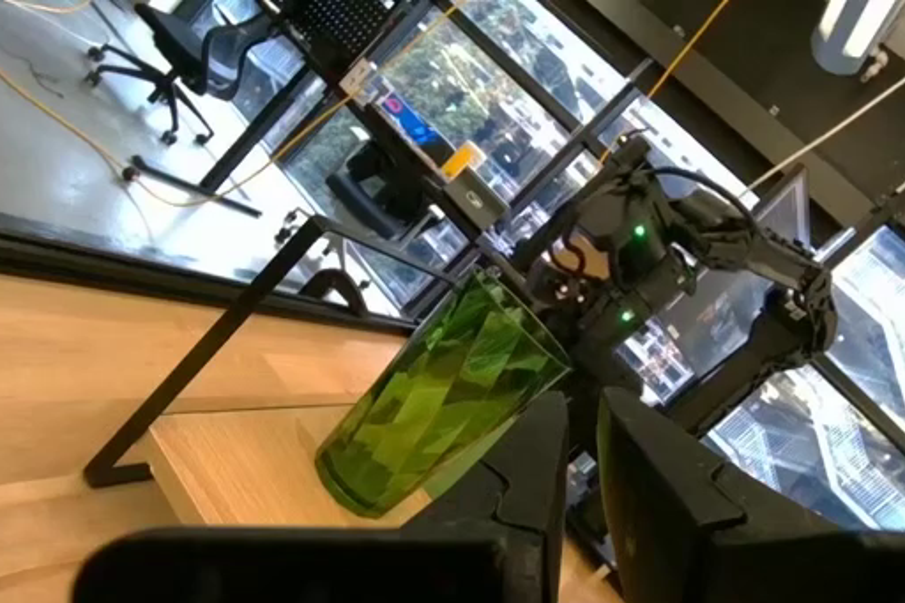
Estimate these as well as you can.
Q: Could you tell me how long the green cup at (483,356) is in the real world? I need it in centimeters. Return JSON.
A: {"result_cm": 17.0}
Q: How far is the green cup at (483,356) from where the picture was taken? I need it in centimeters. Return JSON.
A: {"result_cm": 33.6}
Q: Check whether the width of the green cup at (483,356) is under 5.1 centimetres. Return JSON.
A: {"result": false}
